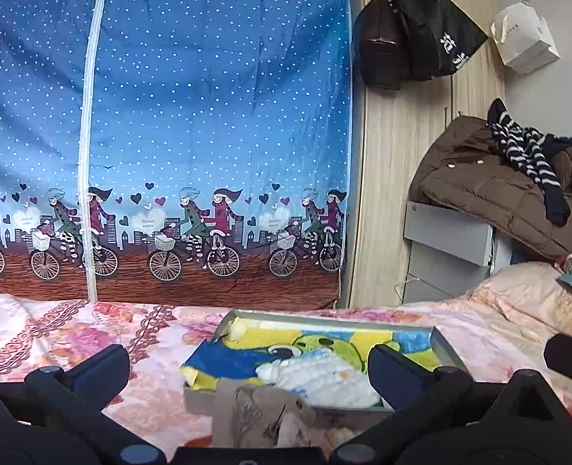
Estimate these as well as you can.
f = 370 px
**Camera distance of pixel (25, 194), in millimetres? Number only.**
907

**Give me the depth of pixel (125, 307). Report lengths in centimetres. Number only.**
64.5

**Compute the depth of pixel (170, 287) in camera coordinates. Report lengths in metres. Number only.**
1.102

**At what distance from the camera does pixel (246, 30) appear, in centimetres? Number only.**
103.0

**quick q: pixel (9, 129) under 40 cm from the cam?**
no

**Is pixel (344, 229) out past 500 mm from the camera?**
yes

